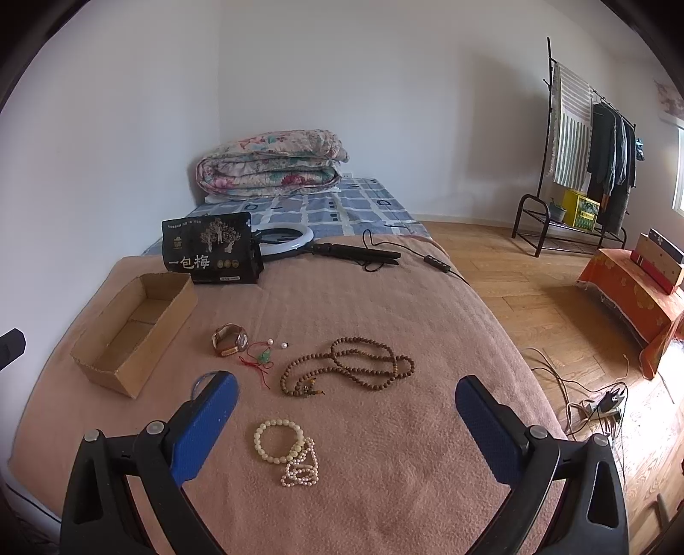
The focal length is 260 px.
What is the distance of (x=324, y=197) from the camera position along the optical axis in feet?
3.809

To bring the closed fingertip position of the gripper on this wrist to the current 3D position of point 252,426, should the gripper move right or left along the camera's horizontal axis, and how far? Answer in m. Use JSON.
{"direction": "left", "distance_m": 0.113}

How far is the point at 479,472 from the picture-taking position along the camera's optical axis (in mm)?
224

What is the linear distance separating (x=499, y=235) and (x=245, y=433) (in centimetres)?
202.7

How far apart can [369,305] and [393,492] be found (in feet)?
1.054

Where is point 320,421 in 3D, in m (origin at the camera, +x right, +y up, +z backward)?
(-0.028, -0.151, -0.292)

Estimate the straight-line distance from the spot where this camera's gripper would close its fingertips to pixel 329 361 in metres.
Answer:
0.247

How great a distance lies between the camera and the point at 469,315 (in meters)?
0.454

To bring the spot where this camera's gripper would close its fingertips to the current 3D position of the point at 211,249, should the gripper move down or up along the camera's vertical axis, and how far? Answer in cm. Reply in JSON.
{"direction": "up", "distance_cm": 13.7}

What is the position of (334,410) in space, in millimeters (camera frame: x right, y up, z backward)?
(-12, -141, -306)

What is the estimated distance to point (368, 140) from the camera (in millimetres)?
1488

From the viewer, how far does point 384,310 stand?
46.6 cm

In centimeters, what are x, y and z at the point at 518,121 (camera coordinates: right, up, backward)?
(134.6, 135.1, -134.2)

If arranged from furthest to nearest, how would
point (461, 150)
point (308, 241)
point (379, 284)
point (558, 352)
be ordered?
point (461, 150), point (558, 352), point (308, 241), point (379, 284)

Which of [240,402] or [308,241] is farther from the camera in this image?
[308,241]

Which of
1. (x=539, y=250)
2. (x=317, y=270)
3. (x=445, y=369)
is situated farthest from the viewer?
(x=539, y=250)

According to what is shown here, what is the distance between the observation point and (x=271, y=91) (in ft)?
4.035

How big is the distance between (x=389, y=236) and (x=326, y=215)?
31.0 cm

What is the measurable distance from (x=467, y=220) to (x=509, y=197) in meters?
0.449

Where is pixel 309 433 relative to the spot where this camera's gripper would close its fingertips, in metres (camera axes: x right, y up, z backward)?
(-0.041, -0.125, -0.148)

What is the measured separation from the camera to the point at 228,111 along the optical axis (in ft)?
4.133

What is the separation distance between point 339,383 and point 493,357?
0.813 feet

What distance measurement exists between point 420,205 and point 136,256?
1.749 m

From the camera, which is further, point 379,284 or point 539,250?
point 539,250

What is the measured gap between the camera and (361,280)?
1.804ft

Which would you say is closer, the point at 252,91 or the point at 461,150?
the point at 252,91

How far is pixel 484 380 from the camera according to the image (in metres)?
0.332
